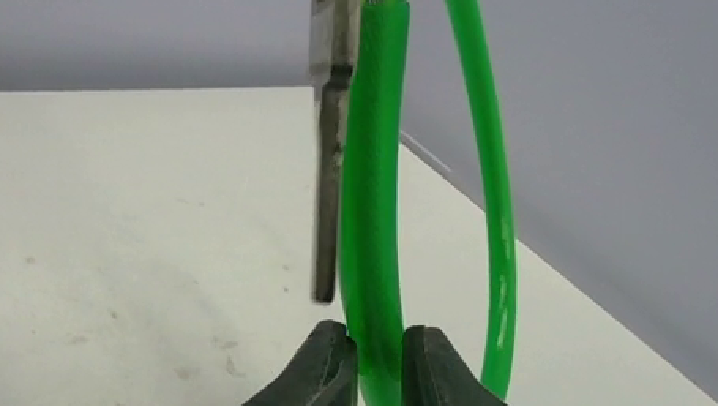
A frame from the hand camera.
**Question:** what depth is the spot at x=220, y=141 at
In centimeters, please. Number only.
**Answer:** 68.8

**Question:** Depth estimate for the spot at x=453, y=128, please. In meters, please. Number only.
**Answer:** 0.827

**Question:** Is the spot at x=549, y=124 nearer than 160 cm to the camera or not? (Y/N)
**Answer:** Y

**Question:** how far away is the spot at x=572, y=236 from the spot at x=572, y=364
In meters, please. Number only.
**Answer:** 0.190

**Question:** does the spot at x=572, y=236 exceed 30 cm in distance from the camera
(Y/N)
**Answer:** Y

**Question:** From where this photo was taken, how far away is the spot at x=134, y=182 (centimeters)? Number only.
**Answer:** 58.2

